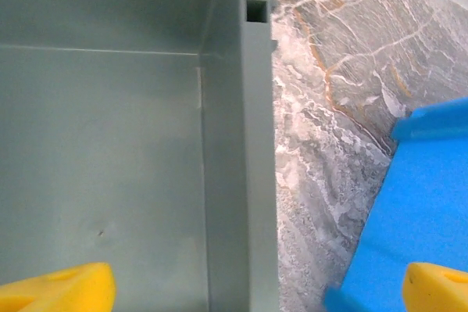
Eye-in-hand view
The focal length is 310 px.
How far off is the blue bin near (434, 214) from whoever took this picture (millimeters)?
Roughly 176 mm.

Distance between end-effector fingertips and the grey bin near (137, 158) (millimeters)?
Around 132 mm, I'd say.

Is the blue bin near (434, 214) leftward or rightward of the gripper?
Right.

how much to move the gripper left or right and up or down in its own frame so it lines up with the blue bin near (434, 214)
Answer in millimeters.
Shift 102 mm to the right and 30 mm down.

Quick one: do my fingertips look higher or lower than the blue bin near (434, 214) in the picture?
The fingertips are lower in the picture.

